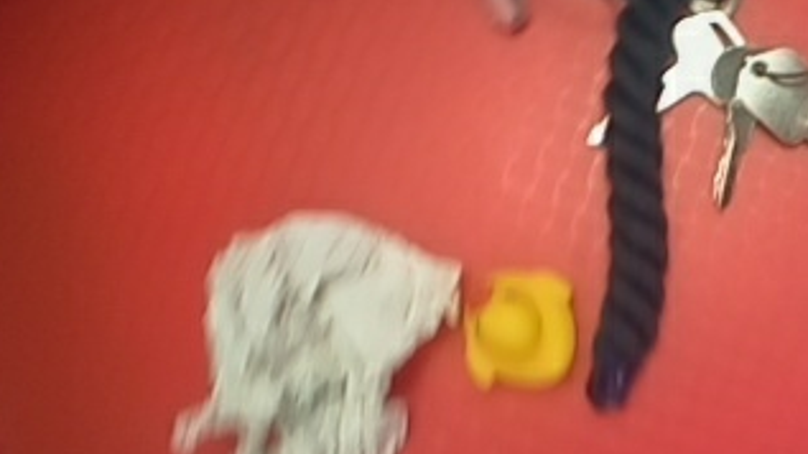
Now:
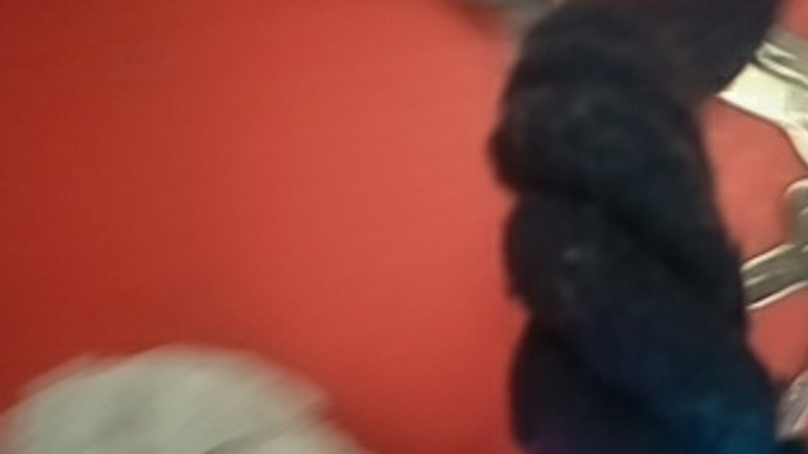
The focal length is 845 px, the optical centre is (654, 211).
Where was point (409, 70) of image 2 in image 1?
[426, 8]
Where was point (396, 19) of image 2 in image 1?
out of view
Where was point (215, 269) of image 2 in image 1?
[331, 157]
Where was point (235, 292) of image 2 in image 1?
[346, 168]
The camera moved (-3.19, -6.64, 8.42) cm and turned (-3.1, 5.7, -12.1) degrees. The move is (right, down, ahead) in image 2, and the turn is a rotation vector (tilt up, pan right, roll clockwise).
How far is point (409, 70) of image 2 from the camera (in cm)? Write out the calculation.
Match in image 1: (426, 8)
Lens distortion: small
Corrected for the turn = (426, 8) rotated by (3.1, -5.7, 12.1) degrees = (385, -102)
Disparity in y = -102 - 70 = -172 px
Pixels from centre = -102 - 211 = -313 px
Depth = (focal length * move down - pixels from centre * move ahead) / disparity = (845 * (-6.64) - (-313) * 8.42) / (-172) = (-5610.8 - (-2635.46)) / (-172) = -2975.34 / (-172) = 17.3 cm
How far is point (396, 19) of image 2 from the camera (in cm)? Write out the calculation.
Match in image 1: out of view, so can't triangulate
Depth by eye ≈ 17.2 cm
